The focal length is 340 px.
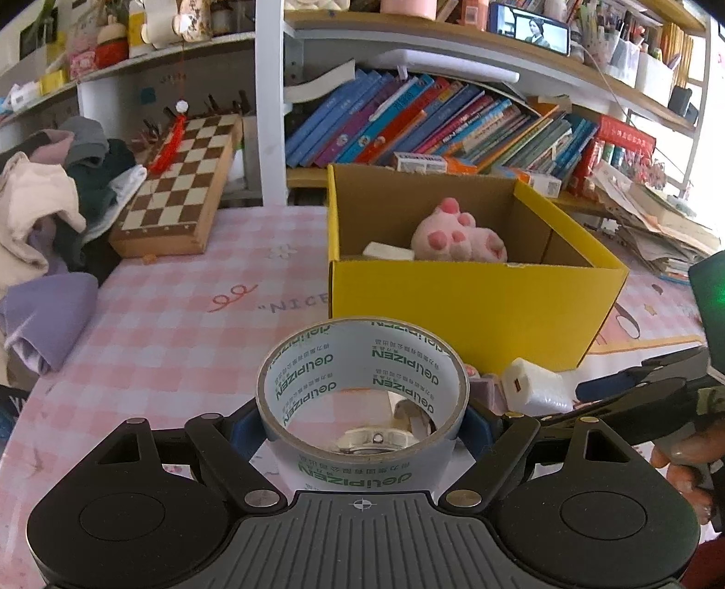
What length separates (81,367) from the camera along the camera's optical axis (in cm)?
25.3

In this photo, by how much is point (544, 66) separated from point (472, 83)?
0.178 meters

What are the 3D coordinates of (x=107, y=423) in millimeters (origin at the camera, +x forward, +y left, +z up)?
(211, 212, -103)

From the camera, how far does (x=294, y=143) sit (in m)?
0.577

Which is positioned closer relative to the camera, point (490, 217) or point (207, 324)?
point (207, 324)

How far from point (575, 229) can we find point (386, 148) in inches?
15.75

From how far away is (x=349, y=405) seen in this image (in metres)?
0.252

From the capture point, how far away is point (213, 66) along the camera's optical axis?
0.624 meters

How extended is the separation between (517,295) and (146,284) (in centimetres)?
39.9

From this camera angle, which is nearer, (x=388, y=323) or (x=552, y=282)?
(x=388, y=323)

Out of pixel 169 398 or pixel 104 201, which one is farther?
pixel 104 201

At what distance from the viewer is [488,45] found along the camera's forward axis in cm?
46.0

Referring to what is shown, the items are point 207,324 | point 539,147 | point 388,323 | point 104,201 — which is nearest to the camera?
point 388,323

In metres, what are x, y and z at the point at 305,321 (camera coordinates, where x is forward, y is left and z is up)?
(0.328, 0.055, -0.026)

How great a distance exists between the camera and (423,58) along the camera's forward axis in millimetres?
398

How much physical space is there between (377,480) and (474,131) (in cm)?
63.7

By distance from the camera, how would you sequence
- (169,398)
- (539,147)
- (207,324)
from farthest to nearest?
(539,147), (207,324), (169,398)

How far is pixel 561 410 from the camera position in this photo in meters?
0.222

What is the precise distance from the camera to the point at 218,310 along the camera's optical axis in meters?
0.333

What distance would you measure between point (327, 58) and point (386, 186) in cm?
49.1

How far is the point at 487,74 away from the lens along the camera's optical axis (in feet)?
1.413

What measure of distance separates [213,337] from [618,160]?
36.20 inches

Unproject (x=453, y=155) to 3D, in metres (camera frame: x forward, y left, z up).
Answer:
(0.605, -0.172, 0.267)
